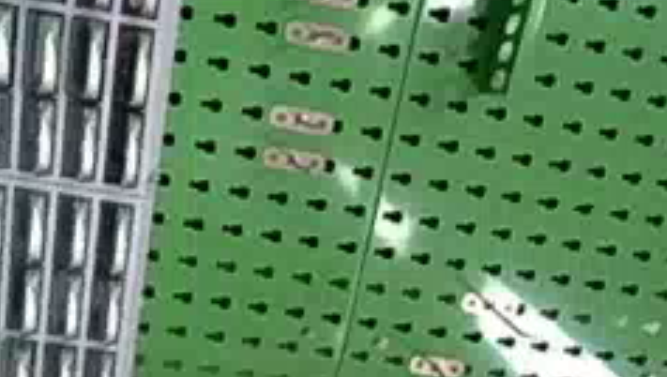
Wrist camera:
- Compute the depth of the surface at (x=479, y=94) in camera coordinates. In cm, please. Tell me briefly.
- About 77.1 cm from the camera.
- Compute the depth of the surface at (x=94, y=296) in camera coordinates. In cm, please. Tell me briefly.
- About 59.2 cm from the camera.
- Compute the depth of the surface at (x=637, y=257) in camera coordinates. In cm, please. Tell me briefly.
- About 85.3 cm from the camera.
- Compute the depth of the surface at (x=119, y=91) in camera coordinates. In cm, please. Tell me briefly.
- About 56.0 cm from the camera.
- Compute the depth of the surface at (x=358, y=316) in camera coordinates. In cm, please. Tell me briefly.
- About 80.2 cm from the camera.
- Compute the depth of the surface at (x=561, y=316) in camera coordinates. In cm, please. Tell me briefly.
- About 84.9 cm from the camera.
